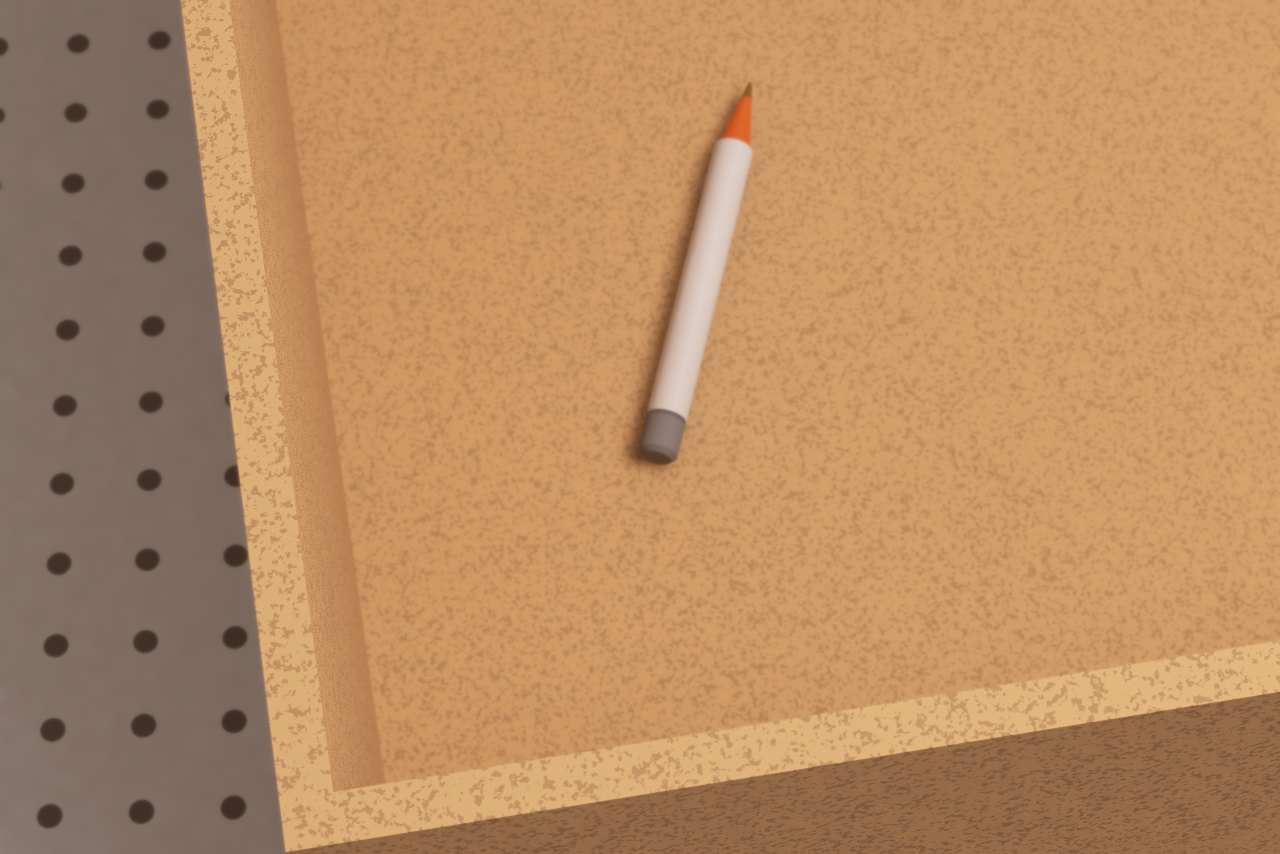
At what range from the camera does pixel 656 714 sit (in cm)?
57.5

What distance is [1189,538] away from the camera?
591mm

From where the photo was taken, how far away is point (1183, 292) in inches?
24.22

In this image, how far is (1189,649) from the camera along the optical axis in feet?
1.91

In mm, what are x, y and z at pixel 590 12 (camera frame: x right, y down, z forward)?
(-11, -89, 645)

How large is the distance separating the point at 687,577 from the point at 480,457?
0.159ft

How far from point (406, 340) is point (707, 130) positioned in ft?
0.26

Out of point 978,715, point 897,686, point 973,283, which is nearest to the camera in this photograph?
point 978,715

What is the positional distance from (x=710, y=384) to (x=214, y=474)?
0.331 ft

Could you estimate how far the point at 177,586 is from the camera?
0.59m

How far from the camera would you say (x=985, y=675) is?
0.58 metres

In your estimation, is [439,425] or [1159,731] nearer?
[1159,731]

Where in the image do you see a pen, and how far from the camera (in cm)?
(698,289), 60.6 cm

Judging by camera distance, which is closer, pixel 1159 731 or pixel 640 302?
pixel 1159 731

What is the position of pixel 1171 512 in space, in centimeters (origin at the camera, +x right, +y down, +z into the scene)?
(10.5, 1.7, 59.4)

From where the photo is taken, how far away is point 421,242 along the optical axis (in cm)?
62.0

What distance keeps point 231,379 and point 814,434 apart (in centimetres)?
25.3

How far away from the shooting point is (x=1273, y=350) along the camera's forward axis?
0.61 metres
